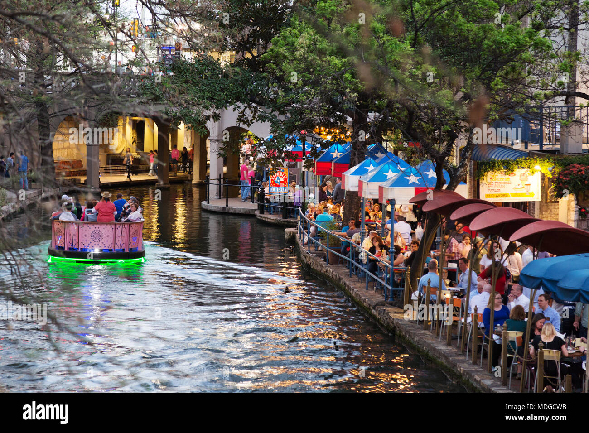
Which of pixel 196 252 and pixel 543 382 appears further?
pixel 196 252

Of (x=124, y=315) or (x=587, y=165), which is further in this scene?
(x=587, y=165)

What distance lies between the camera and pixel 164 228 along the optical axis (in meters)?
27.0

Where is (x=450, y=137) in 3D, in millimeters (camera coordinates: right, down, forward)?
(3047, -1552, 14469)

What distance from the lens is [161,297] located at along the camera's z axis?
16.5 meters

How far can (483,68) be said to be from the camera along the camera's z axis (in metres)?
14.5

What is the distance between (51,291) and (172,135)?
38674 millimetres

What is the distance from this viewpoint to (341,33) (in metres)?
16.7

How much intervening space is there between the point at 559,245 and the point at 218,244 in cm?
1567

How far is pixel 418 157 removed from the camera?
14.6 m

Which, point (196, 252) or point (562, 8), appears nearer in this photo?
point (562, 8)

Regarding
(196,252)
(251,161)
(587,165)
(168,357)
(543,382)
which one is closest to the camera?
(543,382)

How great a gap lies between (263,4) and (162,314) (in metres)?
10.7

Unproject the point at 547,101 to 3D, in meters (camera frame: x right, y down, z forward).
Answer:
(5.39, -2.45, 15.83)

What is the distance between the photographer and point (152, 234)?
25.7 meters

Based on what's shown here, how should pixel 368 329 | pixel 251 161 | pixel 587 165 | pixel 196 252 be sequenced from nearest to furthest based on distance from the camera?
pixel 368 329 < pixel 587 165 < pixel 196 252 < pixel 251 161

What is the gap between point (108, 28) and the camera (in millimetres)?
8055

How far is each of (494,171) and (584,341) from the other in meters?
10.4

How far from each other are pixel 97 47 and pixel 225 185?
26.5m

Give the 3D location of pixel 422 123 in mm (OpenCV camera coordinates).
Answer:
(2855, -2084, 16594)

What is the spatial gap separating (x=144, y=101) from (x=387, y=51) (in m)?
7.37

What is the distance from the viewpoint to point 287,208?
29.5 meters

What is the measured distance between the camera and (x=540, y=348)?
879 cm
